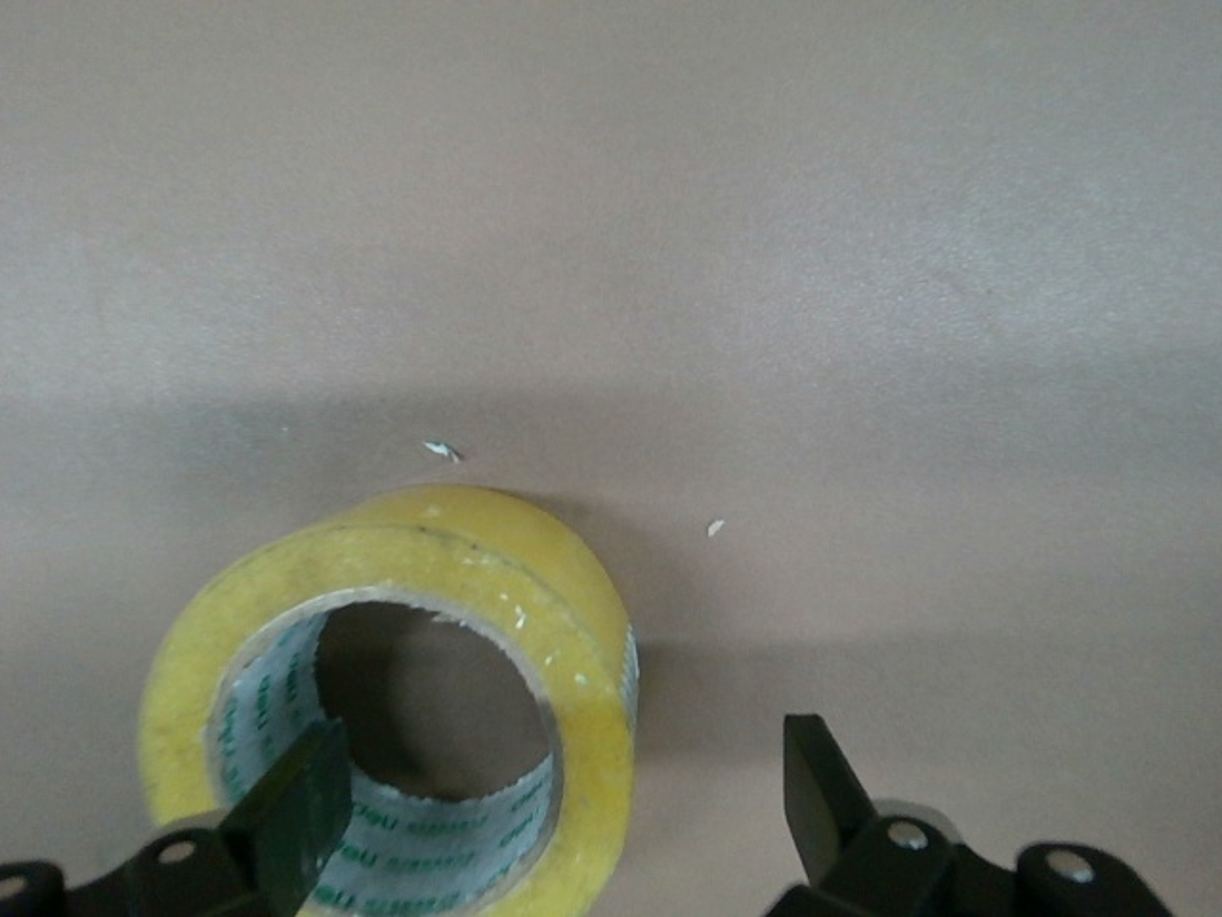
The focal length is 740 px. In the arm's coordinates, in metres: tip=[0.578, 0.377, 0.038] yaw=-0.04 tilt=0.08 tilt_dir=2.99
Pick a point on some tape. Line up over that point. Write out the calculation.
Tape: pixel (468, 554)
Where the gripper would land: (567, 730)
Error right in the image ≈ -0.015 m
Error up in the image ≈ 0.044 m
Image right, in the arm's axes = (cos(yaw), sin(yaw)) = (cos(-0.04), sin(-0.04)) = (0.999, -0.040)
Image up, in the arm's axes = (-sin(yaw), cos(yaw)) = (0.040, 0.999)
Move = error right * image right + error up * image up = -0.015 * (0.999, -0.040) + 0.044 * (0.040, 0.999) = (-0.013, 0.045) m
Goal = tip + move = (0.578, 0.377) + (-0.013, 0.045) = (0.565, 0.422) m
Distance to move = sqrt((-0.013)^2 + 0.045^2) = 0.047 m
Already lined up (within 0.02 m)? 0.047 >= 0.02, so no
